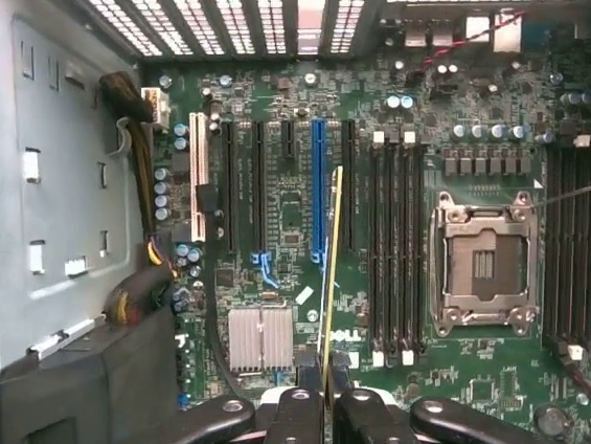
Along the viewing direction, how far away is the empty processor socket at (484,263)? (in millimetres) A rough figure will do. 287 millimeters
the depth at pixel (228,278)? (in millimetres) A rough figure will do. 292 millimeters
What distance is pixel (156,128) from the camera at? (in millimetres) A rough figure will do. 283 millimeters
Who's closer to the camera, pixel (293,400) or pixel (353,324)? pixel (293,400)
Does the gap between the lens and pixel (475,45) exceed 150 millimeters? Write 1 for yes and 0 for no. 1
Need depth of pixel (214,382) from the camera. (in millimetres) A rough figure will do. 296 millimeters
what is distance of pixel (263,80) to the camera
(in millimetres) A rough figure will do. 286 millimeters
